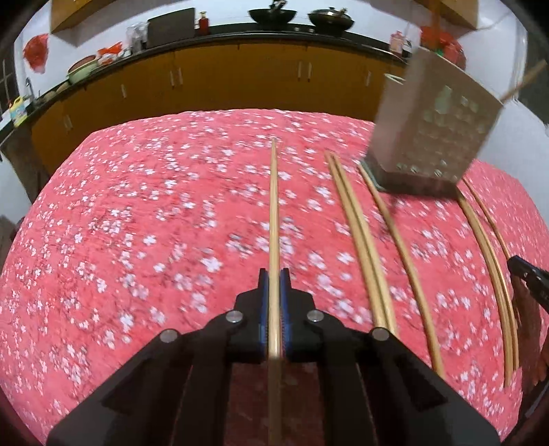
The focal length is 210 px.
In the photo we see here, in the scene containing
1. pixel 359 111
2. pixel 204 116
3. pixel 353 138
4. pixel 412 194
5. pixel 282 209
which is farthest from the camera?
pixel 359 111

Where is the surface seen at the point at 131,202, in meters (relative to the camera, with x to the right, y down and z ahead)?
(-0.133, -0.019, 0.163)

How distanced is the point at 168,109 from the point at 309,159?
130.9 cm

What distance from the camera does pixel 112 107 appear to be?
96.5 cm

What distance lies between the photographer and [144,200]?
165 millimetres

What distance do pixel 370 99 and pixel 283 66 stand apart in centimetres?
59.5

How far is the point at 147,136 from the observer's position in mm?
241

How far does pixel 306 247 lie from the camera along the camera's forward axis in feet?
0.471

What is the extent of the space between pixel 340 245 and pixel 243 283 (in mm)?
73

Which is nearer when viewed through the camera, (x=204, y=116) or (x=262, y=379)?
(x=262, y=379)

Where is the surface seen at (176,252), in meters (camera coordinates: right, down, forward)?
(-0.068, 0.020, 0.135)

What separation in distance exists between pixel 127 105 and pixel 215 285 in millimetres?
1519

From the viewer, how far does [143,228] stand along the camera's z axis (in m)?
0.146

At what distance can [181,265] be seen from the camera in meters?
0.129

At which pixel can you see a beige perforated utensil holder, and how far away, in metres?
(433, 130), 0.129 metres

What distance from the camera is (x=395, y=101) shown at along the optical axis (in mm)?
134

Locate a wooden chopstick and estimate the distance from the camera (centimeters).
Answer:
[273, 213], 14.9 centimeters

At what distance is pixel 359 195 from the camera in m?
0.181

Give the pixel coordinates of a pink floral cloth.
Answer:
[137,223]

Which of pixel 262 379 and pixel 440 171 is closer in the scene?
pixel 262 379
